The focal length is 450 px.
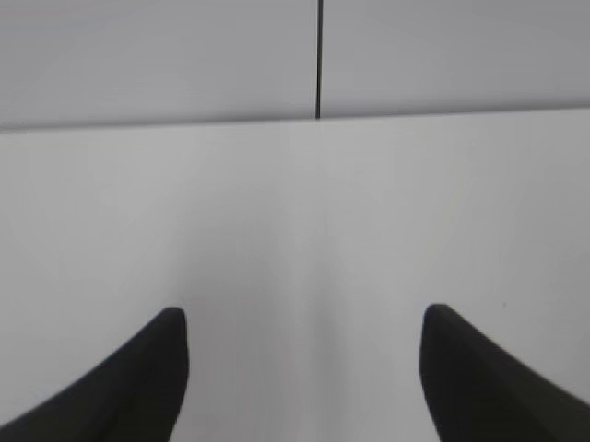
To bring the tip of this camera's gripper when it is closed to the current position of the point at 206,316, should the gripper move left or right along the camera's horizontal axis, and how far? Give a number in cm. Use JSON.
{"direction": "left", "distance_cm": 6.3}

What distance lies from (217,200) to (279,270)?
0.077 m

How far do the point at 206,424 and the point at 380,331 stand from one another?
0.125 m

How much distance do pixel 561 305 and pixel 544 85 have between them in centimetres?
18.9

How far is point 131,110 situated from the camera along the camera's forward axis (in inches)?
15.97

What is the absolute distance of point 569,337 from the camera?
303mm

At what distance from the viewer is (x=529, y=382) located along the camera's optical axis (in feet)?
0.268

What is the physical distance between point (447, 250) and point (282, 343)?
138mm

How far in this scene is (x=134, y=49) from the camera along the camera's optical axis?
34.9 centimetres

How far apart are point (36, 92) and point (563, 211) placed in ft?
1.430

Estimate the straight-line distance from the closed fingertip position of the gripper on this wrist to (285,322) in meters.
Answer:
0.195

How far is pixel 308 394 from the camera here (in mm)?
288

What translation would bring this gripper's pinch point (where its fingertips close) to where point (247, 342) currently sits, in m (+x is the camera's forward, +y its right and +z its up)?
(0.184, -0.035, -0.056)

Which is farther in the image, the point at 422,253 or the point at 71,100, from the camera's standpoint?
the point at 71,100

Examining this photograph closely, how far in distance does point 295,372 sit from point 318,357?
0.058 ft

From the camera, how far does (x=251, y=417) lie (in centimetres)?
28.2

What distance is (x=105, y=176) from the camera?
370mm

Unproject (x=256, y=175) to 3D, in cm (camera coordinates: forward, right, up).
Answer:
(36.8, -3.1, 2.5)

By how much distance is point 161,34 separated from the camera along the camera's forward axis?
0.338m

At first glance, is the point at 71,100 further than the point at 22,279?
Yes

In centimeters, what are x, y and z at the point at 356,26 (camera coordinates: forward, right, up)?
(33.4, 4.5, 13.2)

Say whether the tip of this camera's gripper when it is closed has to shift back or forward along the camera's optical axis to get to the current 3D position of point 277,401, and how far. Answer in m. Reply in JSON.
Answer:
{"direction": "forward", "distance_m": 0.166}

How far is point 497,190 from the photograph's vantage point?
358 millimetres

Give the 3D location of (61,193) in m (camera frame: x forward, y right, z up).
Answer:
(0.362, -0.185, 0.010)

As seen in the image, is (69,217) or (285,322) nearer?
(285,322)
